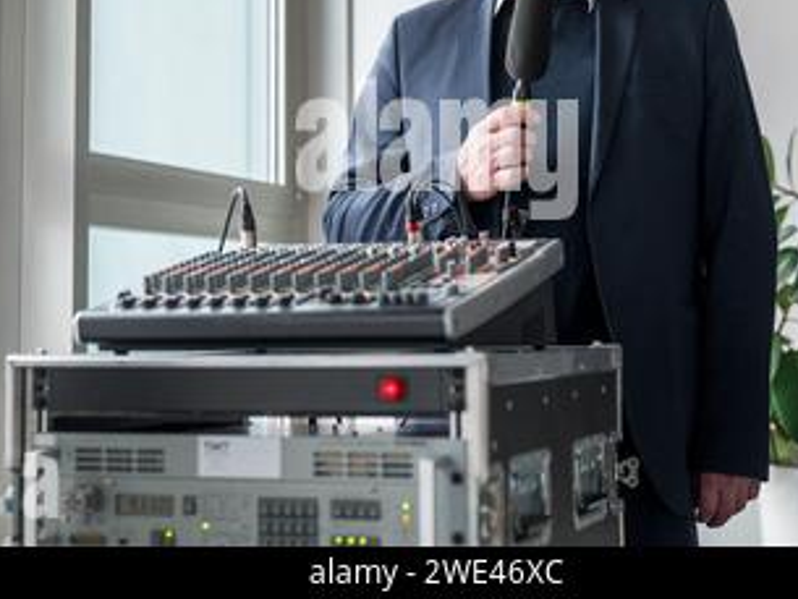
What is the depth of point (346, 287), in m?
1.23
